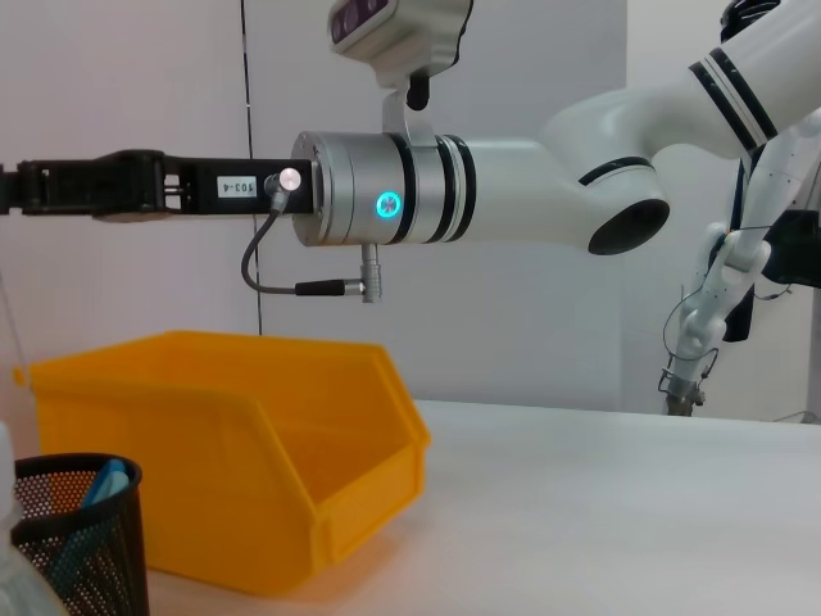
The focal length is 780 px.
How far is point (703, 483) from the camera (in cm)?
57.8
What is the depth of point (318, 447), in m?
0.543
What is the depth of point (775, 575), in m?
0.441
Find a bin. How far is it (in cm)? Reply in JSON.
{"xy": [257, 449], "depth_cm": 41.8}
